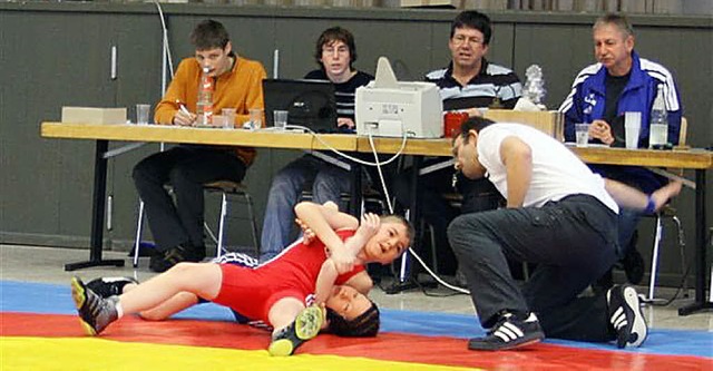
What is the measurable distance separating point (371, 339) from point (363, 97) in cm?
320

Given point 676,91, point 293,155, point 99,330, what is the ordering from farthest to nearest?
1. point 293,155
2. point 676,91
3. point 99,330

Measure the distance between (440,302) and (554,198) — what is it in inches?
99.0

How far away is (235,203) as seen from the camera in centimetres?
1535

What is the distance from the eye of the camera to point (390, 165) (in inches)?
529

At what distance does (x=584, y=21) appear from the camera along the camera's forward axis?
14108 mm

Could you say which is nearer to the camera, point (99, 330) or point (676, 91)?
point (99, 330)

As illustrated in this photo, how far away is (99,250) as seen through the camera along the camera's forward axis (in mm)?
13971

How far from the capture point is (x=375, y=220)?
369 inches

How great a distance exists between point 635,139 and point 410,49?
3011 millimetres

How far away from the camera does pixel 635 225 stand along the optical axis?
11705 mm

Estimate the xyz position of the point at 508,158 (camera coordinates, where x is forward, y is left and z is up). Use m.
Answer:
(9.42, -0.59, 0.10)

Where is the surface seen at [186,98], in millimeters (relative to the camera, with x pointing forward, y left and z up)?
(14171, 989, 506)

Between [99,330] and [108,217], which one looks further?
[108,217]

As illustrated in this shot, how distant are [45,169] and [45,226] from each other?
0.37 m

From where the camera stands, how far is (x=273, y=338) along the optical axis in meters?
8.81

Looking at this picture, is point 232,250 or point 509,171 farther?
point 232,250

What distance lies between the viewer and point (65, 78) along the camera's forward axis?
15.8 meters

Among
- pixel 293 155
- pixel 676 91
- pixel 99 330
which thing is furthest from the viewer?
pixel 293 155

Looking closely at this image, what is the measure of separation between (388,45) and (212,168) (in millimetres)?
1681

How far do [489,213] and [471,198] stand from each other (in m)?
3.15

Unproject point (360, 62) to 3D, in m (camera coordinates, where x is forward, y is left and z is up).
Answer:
(14.97, -0.02, 0.75)

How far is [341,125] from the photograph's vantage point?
13.3 metres
